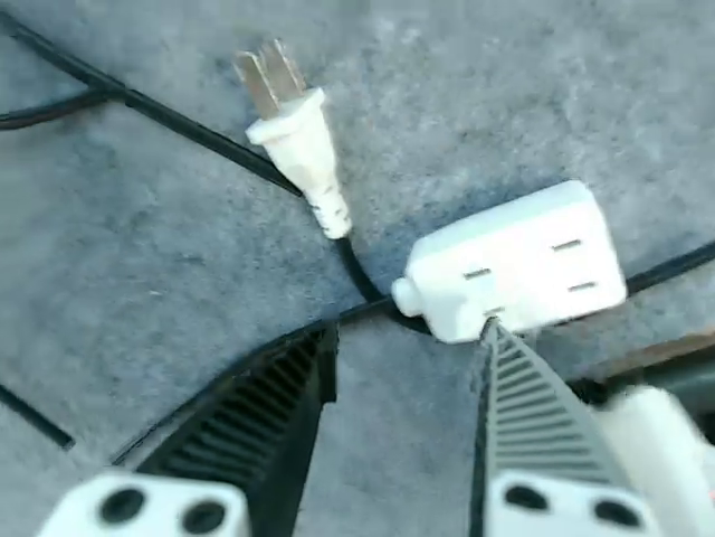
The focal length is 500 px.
Q: Cropping in from just one edge, from which edge, bottom or top, would the white four-slot socket block at x=532, y=262 survive longer than the white two-prong plug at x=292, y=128?
A: Top.
Q: Looking at this photo, which side of the white four-slot socket block at x=532, y=262 holds the white two-prong plug, left or right?
A: Left.
Q: If image x increased to the left instead, would the x of the white two-prong plug minus the x of the white four-slot socket block at x=532, y=262 be positive or negative?
A: Positive.
Q: Pushing a blind up over this picture from the bottom, which disappears first: the white four-slot socket block at x=532, y=262 or the white two-prong plug?
A: The white four-slot socket block.
